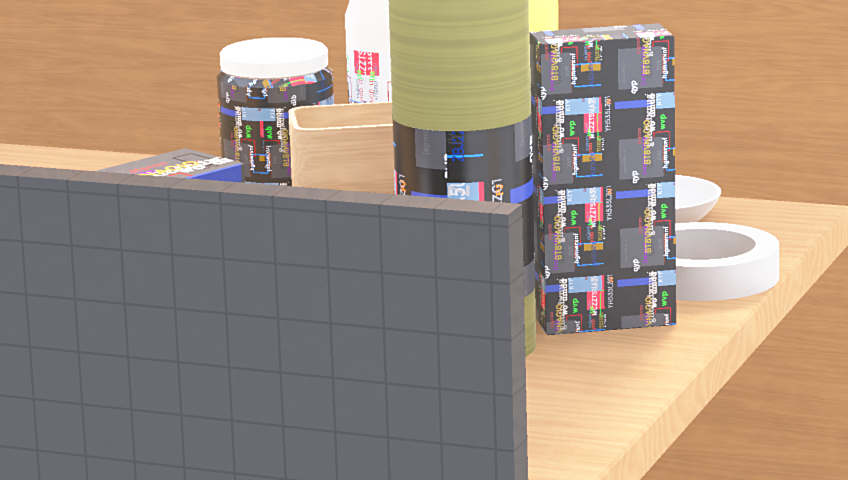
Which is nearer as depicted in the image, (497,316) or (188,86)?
(497,316)

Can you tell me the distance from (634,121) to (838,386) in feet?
2.369

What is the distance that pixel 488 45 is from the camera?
1819 mm

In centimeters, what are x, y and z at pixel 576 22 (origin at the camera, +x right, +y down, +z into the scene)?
(13.2, -18.8, 255.5)

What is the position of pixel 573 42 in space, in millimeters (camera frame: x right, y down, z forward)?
(95, -125, 1881)

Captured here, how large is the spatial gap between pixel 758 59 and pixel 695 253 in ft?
1.519

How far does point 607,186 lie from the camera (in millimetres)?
1910

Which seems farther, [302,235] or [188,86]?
[188,86]

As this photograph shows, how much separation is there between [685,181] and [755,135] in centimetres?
33.8

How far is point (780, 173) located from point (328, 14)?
1.415ft

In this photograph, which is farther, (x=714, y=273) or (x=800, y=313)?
(x=800, y=313)

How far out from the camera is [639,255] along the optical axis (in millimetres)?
1927

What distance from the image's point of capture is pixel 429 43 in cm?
181.9

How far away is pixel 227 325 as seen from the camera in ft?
5.097

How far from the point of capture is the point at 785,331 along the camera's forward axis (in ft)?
8.405

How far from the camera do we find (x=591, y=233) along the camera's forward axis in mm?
1918

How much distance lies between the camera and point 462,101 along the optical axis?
182.5 cm

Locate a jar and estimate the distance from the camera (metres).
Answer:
(267, 101), 2.244 metres
